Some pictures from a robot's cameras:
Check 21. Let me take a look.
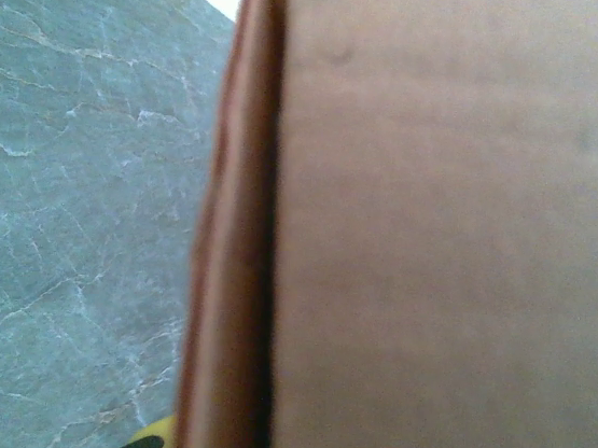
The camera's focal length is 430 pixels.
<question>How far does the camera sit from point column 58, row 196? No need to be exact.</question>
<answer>204 millimetres.</answer>
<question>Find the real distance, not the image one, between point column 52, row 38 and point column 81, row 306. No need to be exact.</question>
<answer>148 millimetres.</answer>
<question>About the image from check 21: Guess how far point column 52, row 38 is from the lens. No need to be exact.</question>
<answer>229 millimetres.</answer>
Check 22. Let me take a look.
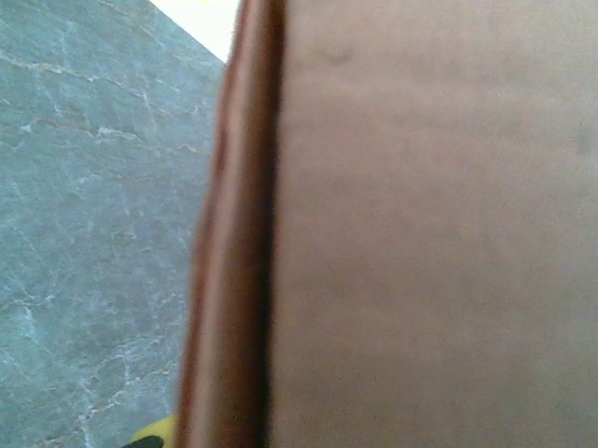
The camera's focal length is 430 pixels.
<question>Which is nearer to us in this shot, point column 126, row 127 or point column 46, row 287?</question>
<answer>Point column 46, row 287.</answer>
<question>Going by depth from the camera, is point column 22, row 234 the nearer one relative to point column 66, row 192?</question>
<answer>Yep.</answer>
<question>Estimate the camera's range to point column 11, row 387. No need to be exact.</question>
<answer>175 millimetres.</answer>
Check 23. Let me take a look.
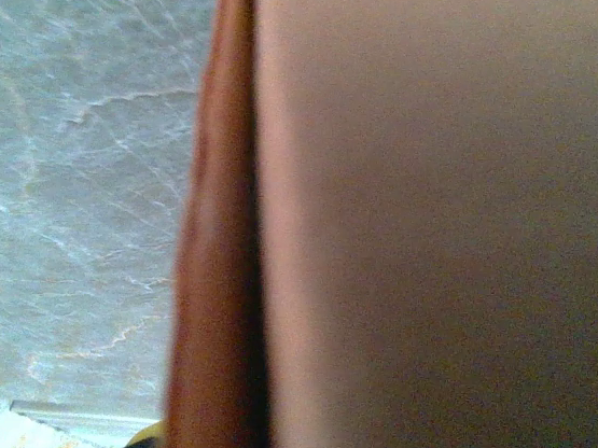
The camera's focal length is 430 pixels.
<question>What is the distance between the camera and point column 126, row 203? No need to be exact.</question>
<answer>132 millimetres.</answer>
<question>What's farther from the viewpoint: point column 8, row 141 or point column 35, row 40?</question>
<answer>Point column 8, row 141.</answer>
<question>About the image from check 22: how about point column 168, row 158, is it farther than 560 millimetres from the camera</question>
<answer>Nope.</answer>
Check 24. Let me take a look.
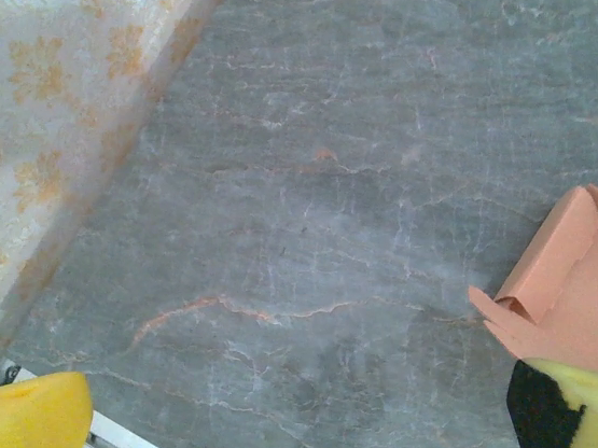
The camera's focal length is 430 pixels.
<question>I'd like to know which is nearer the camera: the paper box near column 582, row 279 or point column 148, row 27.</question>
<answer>The paper box near column 582, row 279.</answer>
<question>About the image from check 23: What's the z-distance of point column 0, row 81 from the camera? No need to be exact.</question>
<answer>100 millimetres.</answer>
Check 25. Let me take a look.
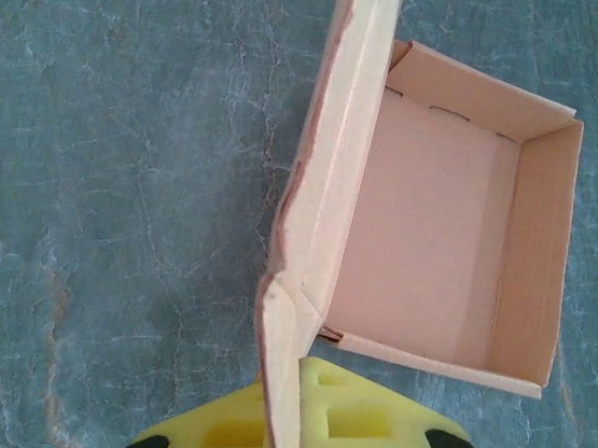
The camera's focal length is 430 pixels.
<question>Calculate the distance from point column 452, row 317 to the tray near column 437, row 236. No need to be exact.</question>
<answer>45 millimetres.</answer>
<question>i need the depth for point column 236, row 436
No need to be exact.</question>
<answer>69 millimetres.</answer>
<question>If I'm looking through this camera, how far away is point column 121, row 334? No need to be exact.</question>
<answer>190 millimetres.</answer>
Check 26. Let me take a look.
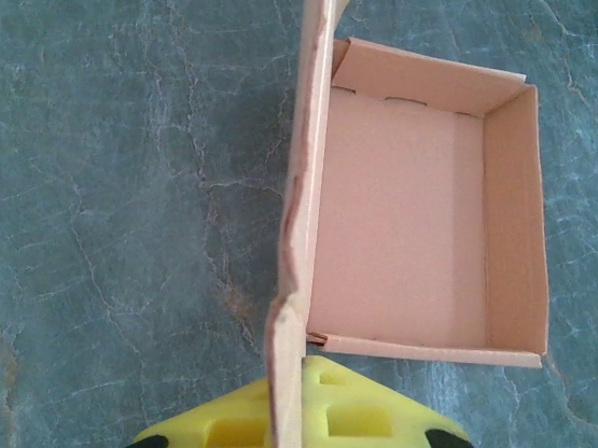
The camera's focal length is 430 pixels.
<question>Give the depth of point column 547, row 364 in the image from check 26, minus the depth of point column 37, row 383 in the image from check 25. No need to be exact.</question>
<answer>62 millimetres.</answer>
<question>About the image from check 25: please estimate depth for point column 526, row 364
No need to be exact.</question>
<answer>214 millimetres.</answer>
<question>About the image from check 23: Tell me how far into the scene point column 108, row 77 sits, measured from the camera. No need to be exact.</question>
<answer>95 millimetres.</answer>
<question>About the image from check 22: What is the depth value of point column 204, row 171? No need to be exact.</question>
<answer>362 millimetres.</answer>
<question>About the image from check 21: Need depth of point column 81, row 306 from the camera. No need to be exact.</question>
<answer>197 millimetres.</answer>
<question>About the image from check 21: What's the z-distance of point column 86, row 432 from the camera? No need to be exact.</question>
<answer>181 millimetres.</answer>
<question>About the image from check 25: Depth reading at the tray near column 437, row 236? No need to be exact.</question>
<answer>238 millimetres.</answer>
